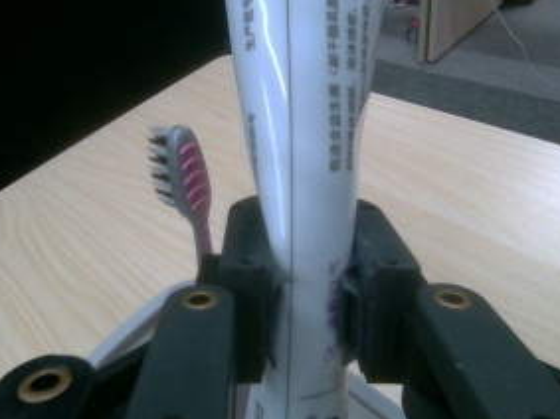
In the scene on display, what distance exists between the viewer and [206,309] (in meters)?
0.067

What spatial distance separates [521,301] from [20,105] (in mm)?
549

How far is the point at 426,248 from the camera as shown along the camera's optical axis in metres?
0.307

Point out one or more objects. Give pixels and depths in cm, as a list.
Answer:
- toothpaste tube [305,163]: 7.8 cm
- toothbrush [183,176]: 13.0 cm

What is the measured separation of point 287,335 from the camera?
0.085 m

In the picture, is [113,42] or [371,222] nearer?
[371,222]

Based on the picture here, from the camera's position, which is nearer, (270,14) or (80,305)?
(270,14)

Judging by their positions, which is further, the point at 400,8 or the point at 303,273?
the point at 400,8

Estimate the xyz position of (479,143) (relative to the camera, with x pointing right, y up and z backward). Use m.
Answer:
(0.170, 0.057, -0.374)

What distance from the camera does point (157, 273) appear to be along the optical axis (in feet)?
1.074

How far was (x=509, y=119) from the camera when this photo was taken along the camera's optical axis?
1.354 m

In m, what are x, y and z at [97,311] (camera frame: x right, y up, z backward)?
(-0.134, -0.075, -0.312)

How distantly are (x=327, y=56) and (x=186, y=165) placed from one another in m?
0.067

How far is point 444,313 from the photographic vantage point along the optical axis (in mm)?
69

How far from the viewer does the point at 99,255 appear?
13.83 inches

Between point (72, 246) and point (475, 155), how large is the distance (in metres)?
0.352

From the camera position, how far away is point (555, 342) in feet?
0.817
